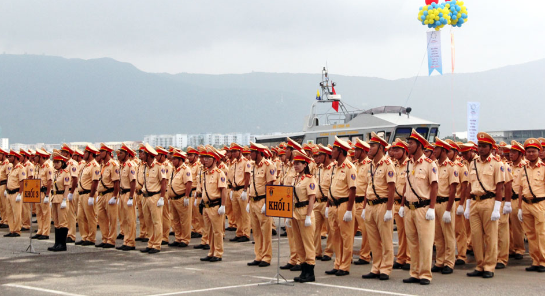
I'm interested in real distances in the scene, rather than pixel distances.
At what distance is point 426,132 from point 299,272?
38.4 ft

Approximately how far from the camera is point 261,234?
403 inches

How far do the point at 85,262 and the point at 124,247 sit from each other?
160 cm

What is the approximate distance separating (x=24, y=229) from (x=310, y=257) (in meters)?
10.4

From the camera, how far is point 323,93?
25.3 metres

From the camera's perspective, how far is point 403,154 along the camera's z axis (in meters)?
8.93

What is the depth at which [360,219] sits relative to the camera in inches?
389

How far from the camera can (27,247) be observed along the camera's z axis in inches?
479

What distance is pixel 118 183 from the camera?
12198 mm

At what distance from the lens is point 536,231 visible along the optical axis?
30.8ft

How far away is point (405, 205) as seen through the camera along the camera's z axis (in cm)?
858

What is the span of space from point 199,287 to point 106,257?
379cm

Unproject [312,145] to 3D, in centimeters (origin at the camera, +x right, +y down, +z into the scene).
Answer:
(104, -7, 1487)

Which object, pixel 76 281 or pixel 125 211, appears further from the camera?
pixel 125 211

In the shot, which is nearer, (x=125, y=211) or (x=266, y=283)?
(x=266, y=283)

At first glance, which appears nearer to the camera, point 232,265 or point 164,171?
point 232,265

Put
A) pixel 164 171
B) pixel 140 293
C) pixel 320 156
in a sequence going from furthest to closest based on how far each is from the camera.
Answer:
pixel 164 171, pixel 320 156, pixel 140 293

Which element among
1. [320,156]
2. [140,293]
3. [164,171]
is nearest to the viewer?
[140,293]

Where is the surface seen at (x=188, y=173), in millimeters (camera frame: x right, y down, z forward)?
(-1817, 560, 12495)

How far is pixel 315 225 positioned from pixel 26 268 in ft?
16.1

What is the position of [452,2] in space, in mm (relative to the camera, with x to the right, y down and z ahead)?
(5827, -4724, 18698)

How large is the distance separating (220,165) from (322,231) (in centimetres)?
305

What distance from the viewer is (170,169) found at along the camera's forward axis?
41.1 feet
